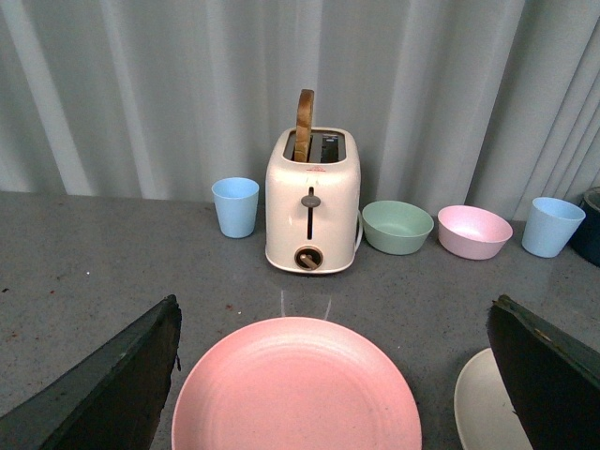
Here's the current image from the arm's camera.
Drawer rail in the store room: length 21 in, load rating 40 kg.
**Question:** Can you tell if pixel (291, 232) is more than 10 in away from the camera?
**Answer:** Yes.

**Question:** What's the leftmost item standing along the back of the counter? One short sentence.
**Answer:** It's a light blue cup.

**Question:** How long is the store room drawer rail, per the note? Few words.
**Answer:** 21 in

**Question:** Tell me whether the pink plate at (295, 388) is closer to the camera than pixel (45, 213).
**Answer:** Yes.

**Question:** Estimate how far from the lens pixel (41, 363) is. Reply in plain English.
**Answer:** That's 16.3 in.

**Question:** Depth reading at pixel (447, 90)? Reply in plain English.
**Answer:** Approximately 24.4 in.

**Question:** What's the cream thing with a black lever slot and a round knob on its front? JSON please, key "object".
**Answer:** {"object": "toaster"}

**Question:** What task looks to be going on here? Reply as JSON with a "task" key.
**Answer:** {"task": "making toast and serving it on a plate"}

